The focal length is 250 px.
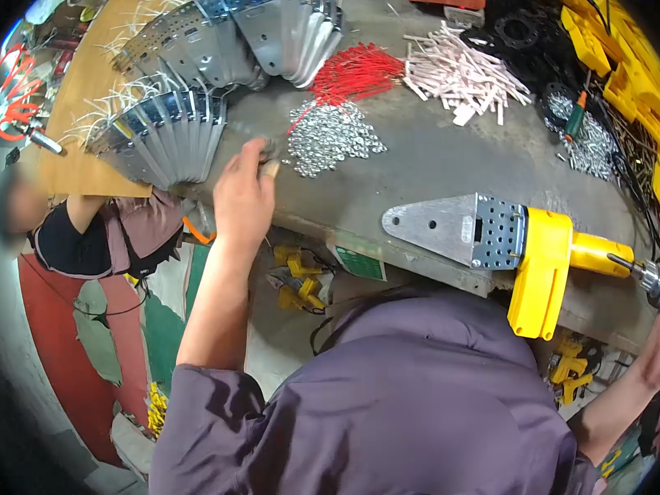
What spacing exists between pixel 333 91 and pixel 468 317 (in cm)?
31.6

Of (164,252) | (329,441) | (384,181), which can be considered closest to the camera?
(329,441)

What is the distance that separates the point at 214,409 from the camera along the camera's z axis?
0.179 m

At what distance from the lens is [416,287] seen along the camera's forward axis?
0.362 meters

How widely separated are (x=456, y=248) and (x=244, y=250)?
220mm

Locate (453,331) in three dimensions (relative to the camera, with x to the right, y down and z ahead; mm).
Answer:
(143, 95, 257)

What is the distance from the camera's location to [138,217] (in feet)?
2.370

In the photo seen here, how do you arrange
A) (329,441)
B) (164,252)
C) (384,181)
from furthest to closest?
(164,252)
(384,181)
(329,441)

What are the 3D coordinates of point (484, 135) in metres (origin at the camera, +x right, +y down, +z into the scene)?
(0.161, -0.119, 0.211)

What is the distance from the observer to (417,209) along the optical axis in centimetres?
23.2

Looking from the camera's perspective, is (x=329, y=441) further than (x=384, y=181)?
No

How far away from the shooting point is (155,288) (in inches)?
68.07

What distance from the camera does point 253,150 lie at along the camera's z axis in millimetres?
237

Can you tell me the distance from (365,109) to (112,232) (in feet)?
2.820

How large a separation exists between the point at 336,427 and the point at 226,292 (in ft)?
0.629

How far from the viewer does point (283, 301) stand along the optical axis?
1214 mm

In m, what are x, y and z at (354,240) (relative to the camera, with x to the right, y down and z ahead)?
(0.027, -0.007, 0.278)

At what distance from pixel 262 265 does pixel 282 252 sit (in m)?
0.180

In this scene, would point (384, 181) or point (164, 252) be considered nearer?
point (384, 181)

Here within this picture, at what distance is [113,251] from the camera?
0.639 m

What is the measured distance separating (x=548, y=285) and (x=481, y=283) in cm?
7.7

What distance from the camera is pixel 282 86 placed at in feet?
0.988
